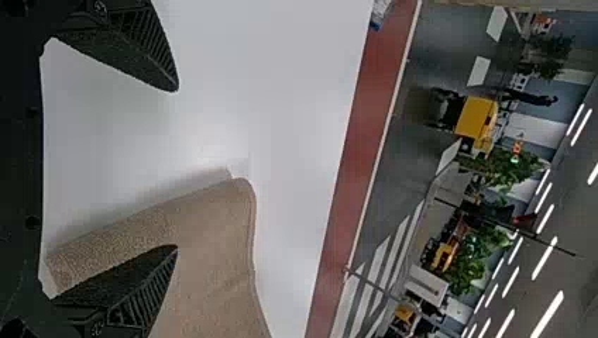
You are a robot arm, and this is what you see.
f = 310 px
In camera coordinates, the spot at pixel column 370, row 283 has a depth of 3.37 m.
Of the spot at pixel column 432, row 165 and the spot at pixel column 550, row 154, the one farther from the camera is the spot at pixel column 550, row 154.
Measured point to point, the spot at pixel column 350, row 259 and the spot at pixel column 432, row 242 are 6.41 m apart.
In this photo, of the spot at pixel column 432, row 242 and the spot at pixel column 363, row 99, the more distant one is the spot at pixel column 432, row 242.
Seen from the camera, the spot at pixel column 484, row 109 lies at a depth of 4.08 m.
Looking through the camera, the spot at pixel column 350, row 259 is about 3.72 m away.
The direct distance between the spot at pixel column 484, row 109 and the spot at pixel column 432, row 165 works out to 2.03 m.
